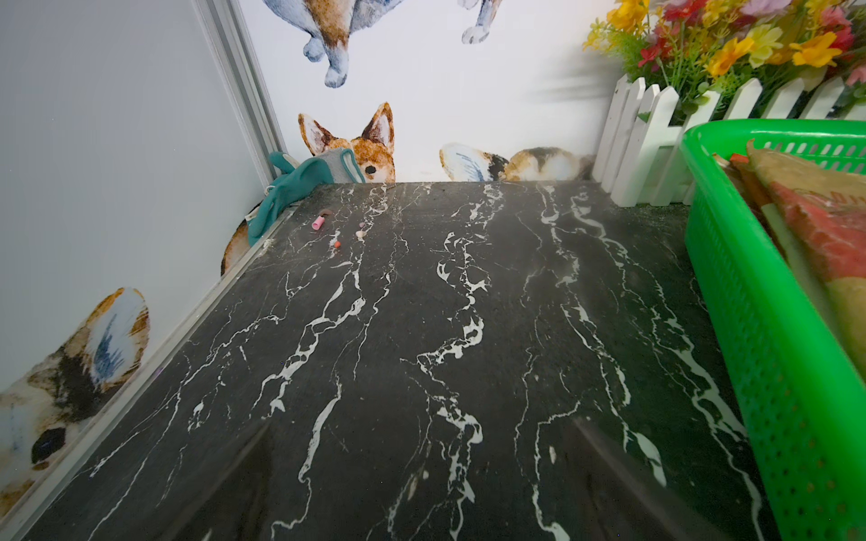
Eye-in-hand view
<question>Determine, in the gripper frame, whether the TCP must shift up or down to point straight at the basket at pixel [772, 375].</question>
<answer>down</answer>
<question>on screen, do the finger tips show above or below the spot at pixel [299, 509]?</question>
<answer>above</answer>
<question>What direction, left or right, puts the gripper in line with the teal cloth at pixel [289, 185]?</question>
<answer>left</answer>
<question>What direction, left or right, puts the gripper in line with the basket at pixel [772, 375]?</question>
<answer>right</answer>
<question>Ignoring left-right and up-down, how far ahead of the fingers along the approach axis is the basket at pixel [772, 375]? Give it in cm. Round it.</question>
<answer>4 centimeters</answer>
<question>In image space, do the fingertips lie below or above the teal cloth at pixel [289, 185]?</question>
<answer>below</answer>
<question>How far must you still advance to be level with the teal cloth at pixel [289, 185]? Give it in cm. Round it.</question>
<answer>38 centimeters</answer>
